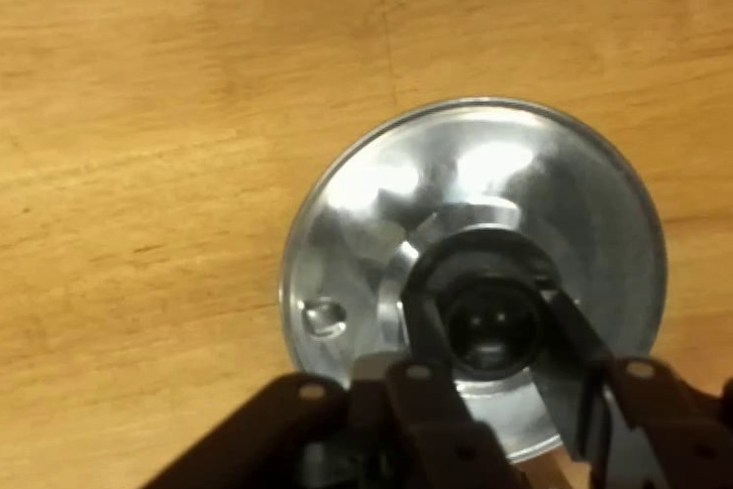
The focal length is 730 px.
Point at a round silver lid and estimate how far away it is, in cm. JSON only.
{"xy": [483, 162], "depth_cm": 17.4}
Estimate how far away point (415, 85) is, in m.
0.28
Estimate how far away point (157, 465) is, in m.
0.33
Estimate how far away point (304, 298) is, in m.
0.18
